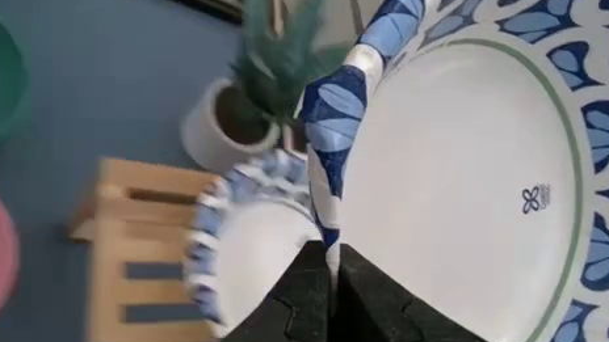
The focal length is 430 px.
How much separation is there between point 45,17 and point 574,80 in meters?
0.512

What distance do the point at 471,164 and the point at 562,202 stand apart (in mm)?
54

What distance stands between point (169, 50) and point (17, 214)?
11.34 inches

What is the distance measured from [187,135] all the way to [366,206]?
0.408 metres

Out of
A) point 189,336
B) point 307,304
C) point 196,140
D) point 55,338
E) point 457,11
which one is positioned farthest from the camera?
point 196,140

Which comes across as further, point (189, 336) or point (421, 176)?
point (189, 336)

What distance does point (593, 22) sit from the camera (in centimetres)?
16.0

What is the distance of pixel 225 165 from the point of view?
506 millimetres

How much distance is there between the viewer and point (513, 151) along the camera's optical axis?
0.575 feet

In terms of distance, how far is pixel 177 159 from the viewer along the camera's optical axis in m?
0.495

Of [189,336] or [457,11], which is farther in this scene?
[189,336]

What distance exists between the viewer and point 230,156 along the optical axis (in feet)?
1.602

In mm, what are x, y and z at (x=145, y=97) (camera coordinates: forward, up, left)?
(503, 88, 192)

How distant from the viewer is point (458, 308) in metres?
0.166

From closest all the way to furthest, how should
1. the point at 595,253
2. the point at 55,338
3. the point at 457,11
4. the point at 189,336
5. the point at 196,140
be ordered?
the point at 457,11 → the point at 595,253 → the point at 189,336 → the point at 55,338 → the point at 196,140

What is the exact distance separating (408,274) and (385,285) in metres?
0.079

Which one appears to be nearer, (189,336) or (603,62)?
(603,62)

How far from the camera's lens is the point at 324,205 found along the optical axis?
90 mm

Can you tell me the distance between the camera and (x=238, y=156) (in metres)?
0.487

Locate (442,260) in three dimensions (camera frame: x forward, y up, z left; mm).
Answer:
(162, -34, -52)

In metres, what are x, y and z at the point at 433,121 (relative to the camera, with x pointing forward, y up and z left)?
(0.154, 0.018, -0.046)

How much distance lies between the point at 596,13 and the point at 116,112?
1.464 feet

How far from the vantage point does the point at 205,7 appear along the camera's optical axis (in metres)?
0.619
